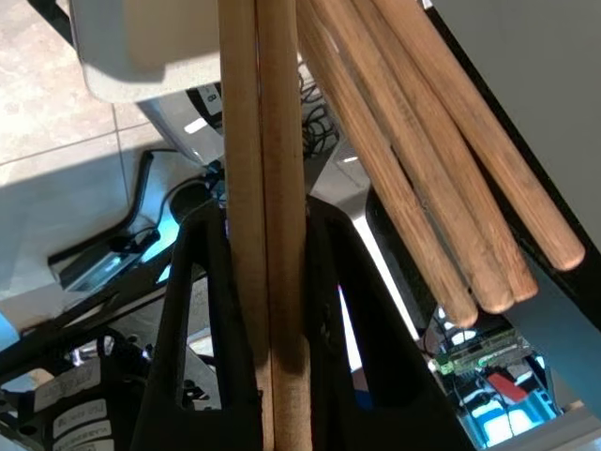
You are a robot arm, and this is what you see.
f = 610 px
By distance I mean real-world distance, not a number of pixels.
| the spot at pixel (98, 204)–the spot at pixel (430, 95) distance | 49.3 in |
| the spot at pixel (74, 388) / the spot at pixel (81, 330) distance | 1.5 in |
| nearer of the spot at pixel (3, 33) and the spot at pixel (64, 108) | The spot at pixel (3, 33) |
